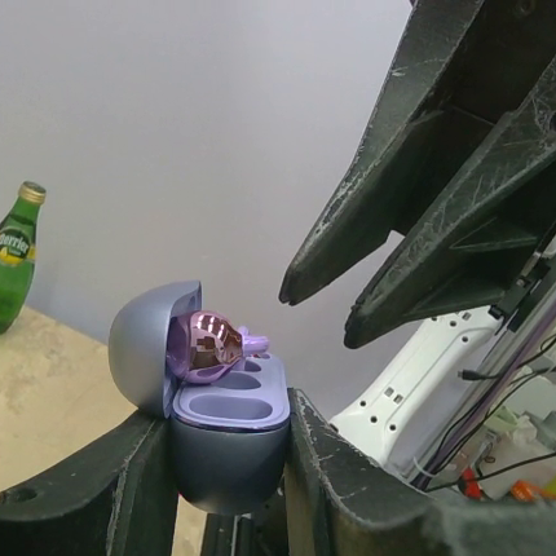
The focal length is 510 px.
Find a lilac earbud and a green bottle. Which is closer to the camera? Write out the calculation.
Lilac earbud: pixel (204, 345), depth ~ 11.9 cm
Green bottle: pixel (0, 274), depth ~ 56.5 cm
Compare the depths: 11.9 < 56.5
Closer: lilac earbud
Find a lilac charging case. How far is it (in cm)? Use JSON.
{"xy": [230, 423], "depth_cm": 10.6}
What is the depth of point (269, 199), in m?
0.685
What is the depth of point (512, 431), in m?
0.842
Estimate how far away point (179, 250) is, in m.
0.715
